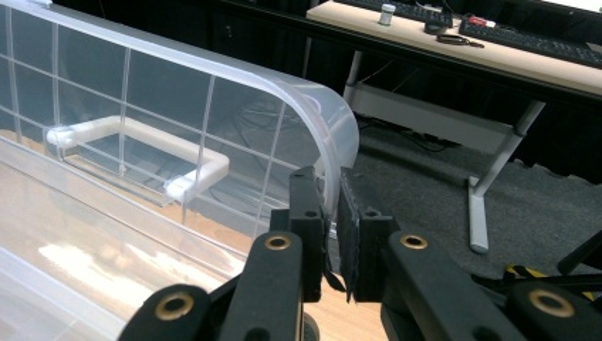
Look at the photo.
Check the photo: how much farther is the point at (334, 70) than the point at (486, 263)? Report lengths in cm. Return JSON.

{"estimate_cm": 65}

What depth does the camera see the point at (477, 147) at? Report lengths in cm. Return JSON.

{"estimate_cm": 145}

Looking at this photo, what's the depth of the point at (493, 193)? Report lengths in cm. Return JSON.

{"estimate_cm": 161}

